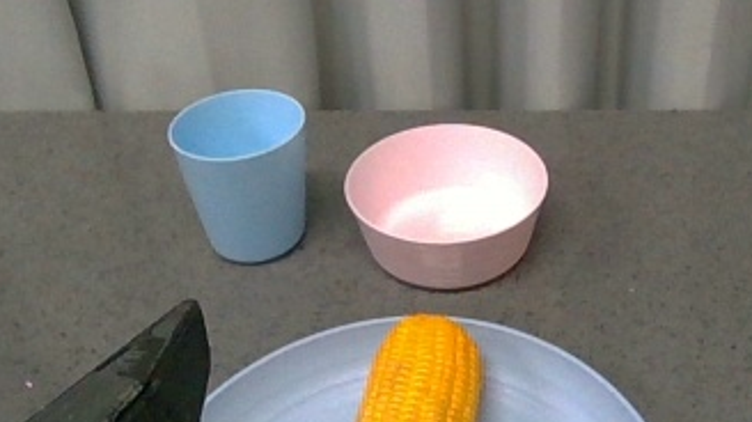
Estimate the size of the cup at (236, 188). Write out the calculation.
Physical span ≈ 10.3 cm
Edge pixels: (236, 90), (236, 260)
Apparent span = 260 − 90 = 170 px
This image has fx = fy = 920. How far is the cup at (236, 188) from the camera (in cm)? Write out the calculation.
Distance = focal length × physical span ÷ apparent span = 920 × 10.3 ÷ 170 = 55.7 cm
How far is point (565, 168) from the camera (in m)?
0.640
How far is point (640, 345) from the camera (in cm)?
48.6
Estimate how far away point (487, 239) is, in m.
0.500
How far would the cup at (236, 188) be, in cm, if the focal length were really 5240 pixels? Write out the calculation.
Distance = focal length × physical span ÷ apparent span = 5240 × 10.3 ÷ 170 = 317.5 cm
